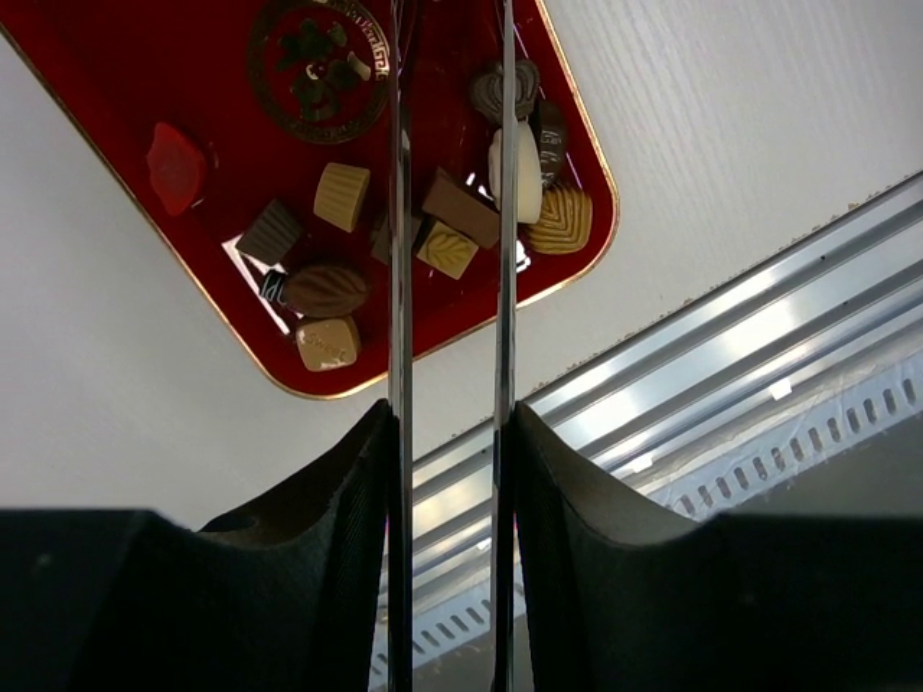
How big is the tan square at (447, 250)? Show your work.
Actual span ~ 2.1 cm
Edge pixels: (426, 238), (469, 263)
Span in the image = sqrt((469 - 426)**2 + (263 - 238)**2) = 50 px
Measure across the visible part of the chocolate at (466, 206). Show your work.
Actual span ~ 1.5 cm
Edge pixels: (454, 228), (474, 194)
Span in the image = sqrt((474 - 454)**2 + (228 - 194)**2) = 39 px
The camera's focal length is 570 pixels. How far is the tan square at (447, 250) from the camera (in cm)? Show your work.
Distance from the camera = focal length * actual span / span in the image = 570 * 2.1 / 50 = 23.9 cm
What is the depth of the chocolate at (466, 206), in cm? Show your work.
Distance from the camera = focal length * actual span / span in the image = 570 * 1.5 / 39 = 21.9 cm
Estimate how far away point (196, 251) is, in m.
0.229
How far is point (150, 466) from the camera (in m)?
0.283
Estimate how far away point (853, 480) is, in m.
0.324
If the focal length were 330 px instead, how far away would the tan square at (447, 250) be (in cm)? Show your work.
Distance from the camera = focal length * actual span / span in the image = 330 * 2.1 / 50 = 13.9 cm
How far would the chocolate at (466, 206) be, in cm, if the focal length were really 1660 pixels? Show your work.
Distance from the camera = focal length * actual span / span in the image = 1660 * 1.5 / 39 = 63.8 cm
